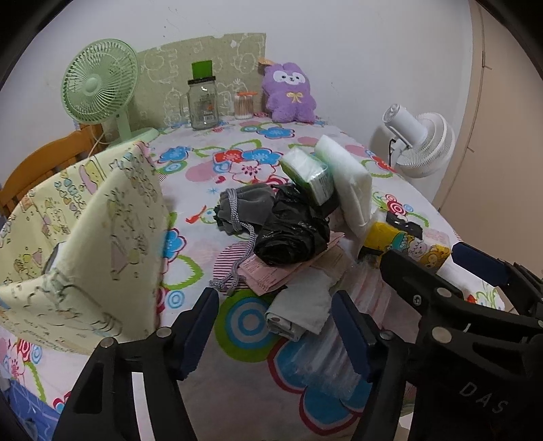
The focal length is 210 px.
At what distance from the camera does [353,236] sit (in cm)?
20.0

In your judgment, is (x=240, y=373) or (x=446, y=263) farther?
(x=446, y=263)

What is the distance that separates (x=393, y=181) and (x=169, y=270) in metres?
0.331

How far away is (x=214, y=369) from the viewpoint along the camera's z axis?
0.372ft

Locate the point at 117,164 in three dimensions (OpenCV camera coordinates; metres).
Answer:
(-0.107, -0.050, 0.107)

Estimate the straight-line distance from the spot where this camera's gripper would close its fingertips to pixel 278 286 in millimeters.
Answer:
17

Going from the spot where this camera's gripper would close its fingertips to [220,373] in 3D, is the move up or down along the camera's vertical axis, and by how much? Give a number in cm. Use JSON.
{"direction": "down", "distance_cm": 5.3}

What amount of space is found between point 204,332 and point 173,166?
311mm

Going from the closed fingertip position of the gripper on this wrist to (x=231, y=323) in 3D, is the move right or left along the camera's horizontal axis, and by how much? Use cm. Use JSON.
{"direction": "left", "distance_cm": 3.0}

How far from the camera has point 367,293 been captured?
0.443ft

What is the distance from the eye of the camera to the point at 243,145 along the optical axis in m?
0.365

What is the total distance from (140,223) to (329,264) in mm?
146

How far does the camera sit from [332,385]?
3.64 inches

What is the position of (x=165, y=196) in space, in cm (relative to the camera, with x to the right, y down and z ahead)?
(-14.4, -5.4, 24.7)

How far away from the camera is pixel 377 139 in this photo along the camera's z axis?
2.418ft

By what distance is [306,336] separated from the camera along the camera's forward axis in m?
0.123

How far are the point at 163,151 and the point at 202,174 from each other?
0.180m

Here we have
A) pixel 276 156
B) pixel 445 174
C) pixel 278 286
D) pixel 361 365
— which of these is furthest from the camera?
pixel 445 174

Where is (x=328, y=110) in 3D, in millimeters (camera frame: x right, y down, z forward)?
(194, -448, 624)

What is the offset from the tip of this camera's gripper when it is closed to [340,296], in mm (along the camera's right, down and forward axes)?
(34, -5, -31)

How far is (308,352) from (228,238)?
0.126 m

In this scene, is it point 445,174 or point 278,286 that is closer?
point 278,286

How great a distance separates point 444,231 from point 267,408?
0.915 feet

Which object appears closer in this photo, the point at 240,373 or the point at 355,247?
the point at 240,373

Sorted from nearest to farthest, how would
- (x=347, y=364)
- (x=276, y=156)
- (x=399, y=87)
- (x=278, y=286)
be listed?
(x=347, y=364) → (x=278, y=286) → (x=276, y=156) → (x=399, y=87)

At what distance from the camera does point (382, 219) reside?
0.143 m

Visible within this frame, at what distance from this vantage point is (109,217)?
0.286 ft
